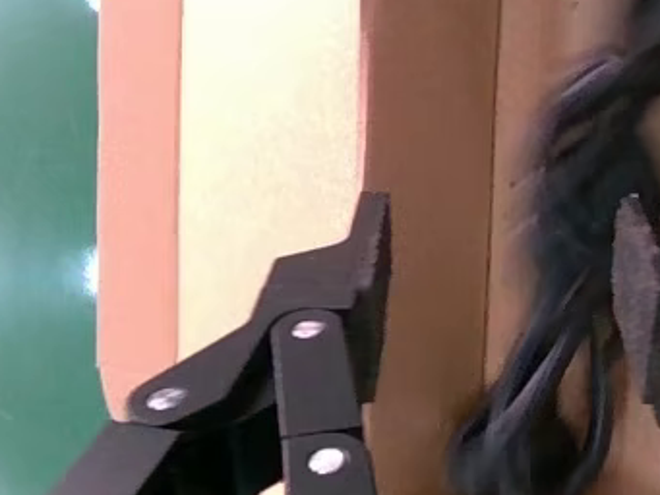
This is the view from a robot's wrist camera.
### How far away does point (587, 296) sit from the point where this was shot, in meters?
0.213

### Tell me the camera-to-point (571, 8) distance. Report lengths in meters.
0.231

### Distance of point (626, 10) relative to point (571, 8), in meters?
0.017

